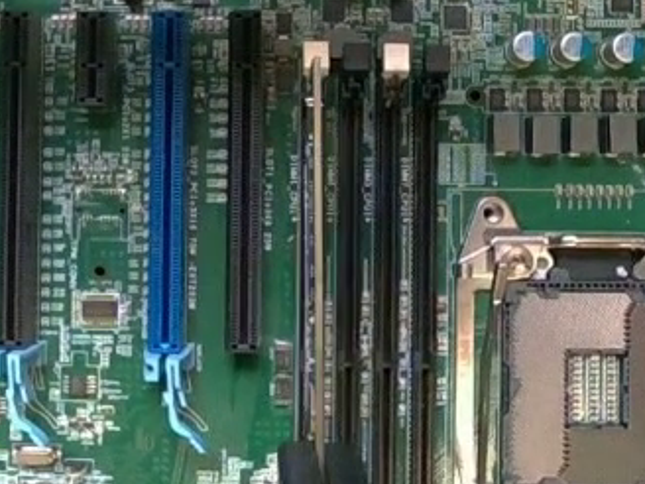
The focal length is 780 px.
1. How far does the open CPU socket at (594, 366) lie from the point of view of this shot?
Around 21.9cm.
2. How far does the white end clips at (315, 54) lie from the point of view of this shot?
Around 19.3cm.
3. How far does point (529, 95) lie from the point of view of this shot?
Around 21.4cm.
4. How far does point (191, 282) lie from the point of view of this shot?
Around 21.1cm.
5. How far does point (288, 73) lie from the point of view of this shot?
Around 21.0cm.
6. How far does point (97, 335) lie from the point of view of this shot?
Around 21.0cm.
